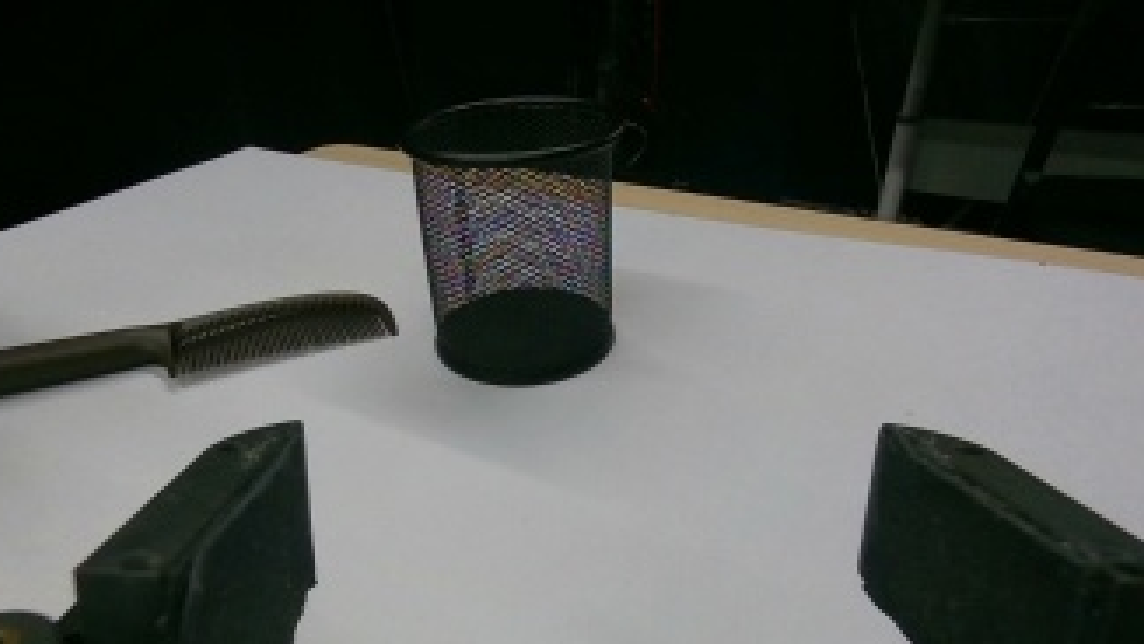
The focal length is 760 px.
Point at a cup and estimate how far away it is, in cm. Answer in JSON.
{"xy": [512, 155], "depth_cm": 26.7}
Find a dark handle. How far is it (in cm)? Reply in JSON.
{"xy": [40, 365], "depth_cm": 34.0}
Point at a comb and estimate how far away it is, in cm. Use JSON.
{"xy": [288, 327], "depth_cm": 37.1}
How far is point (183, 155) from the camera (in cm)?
143.0
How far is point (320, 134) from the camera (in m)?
1.571
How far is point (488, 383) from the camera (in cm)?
32.8
